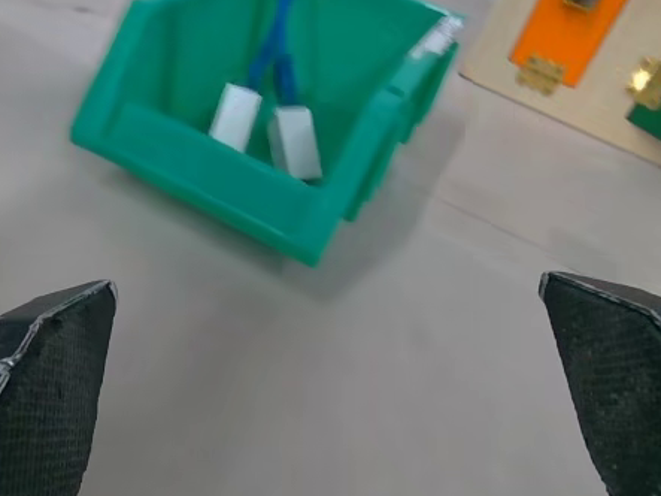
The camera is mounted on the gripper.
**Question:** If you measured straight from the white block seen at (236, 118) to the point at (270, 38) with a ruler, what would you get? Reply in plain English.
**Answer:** Straight line: 3.3 inches.

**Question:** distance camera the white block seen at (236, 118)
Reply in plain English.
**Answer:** 10.2 inches from the camera.

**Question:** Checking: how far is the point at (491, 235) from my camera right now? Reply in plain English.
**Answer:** Its depth is about 12.2 inches.

